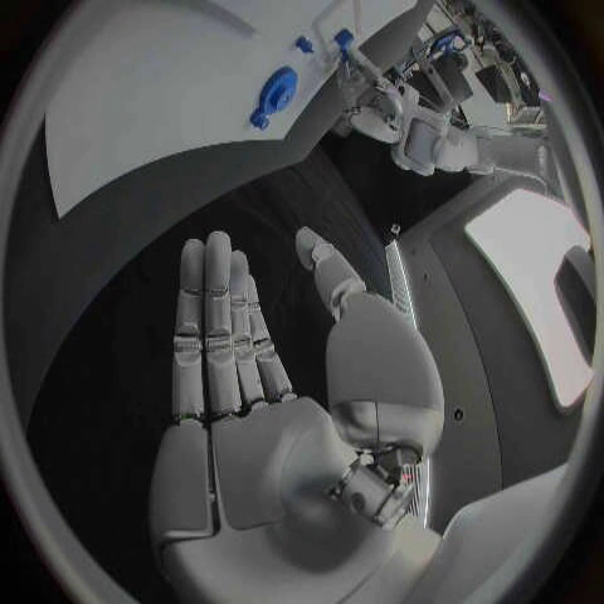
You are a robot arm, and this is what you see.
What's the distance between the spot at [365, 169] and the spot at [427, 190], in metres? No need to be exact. around 0.9 m
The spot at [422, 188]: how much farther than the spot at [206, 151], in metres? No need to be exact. around 1.6 m
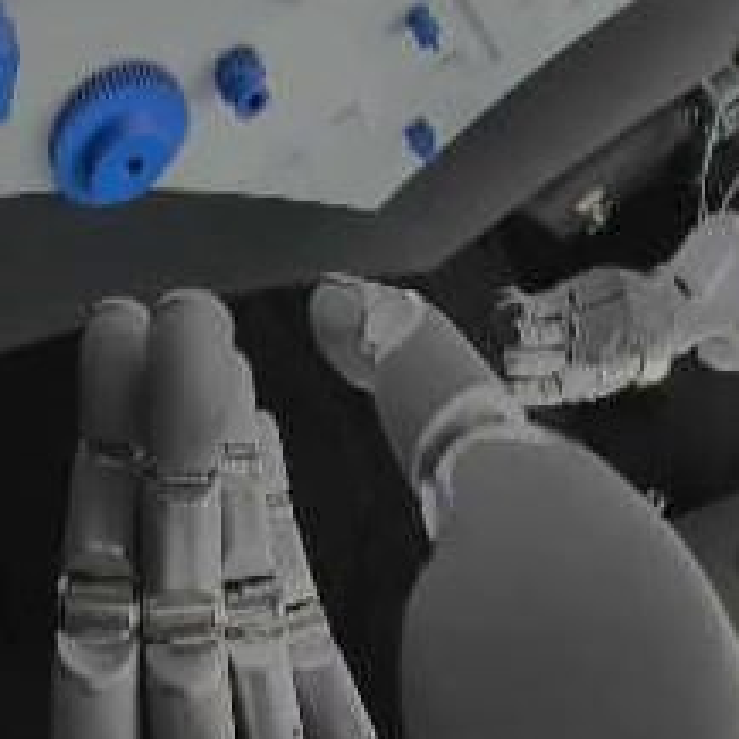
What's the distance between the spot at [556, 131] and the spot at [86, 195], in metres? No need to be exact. around 0.5 m
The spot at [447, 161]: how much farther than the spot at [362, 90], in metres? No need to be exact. around 0.2 m
